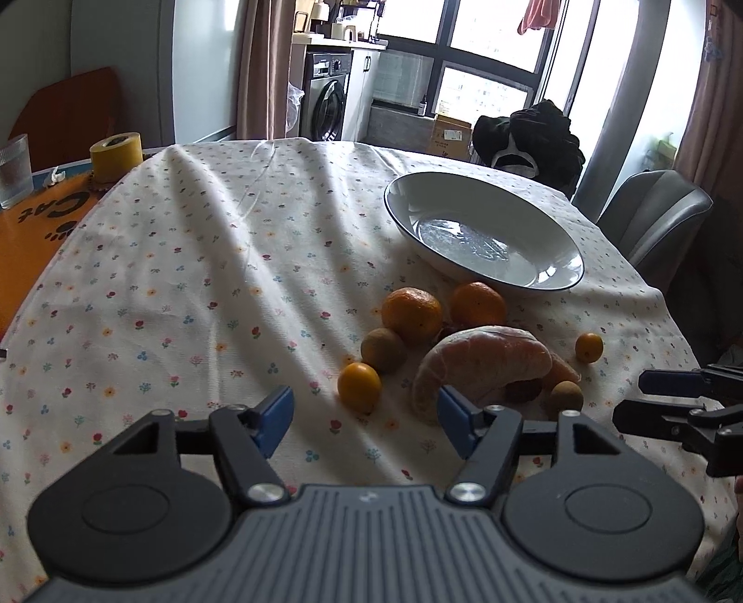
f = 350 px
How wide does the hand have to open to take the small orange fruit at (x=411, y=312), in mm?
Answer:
40 mm
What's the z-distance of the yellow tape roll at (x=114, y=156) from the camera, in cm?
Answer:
34.0 cm
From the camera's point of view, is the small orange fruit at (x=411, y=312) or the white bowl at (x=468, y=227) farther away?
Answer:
the white bowl
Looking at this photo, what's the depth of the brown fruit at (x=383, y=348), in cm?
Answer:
20.5 cm
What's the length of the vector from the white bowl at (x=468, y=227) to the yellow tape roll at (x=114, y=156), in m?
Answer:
0.467 m
